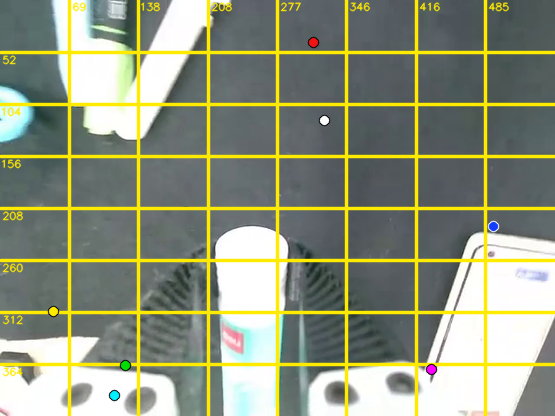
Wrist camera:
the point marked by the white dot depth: 208 mm.
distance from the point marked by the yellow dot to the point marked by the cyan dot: 164 mm.
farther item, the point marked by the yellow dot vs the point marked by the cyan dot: The point marked by the yellow dot.
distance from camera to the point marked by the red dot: 196 mm.
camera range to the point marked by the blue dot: 240 mm.
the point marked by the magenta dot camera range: 260 mm.
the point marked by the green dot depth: 81 mm.
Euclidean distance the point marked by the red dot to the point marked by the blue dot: 153 mm.
